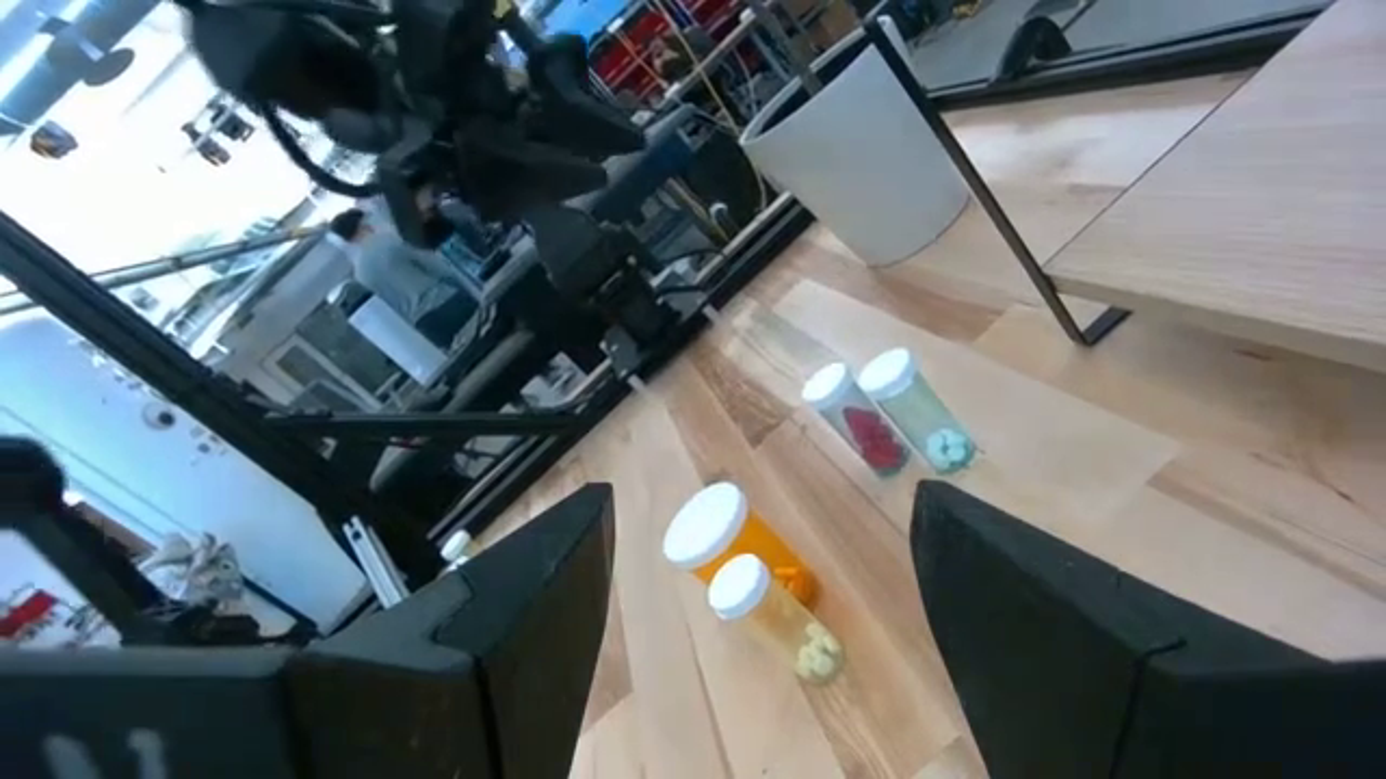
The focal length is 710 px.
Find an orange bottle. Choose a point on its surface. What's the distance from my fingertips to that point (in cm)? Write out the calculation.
Where the fingertips would meet: pixel (768, 512), depth: about 10.9 cm
Orange bottle: pixel (720, 531), depth: about 29.9 cm
Forward = object depth - fingertip depth = 29.9 - 10.9 = 19.0 cm
Right of the fingertips: about -0.2 cm
Down from the fingertips: about 4.0 cm
Total distance = sqrt(forward^2 + right^2 + down^2) = sqrt(19.0^2 + (-0.2)^2 + 4.0^2) = 19.4 cm
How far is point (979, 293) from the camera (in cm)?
42.2
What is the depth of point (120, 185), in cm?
371.0
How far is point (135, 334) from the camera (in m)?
0.652
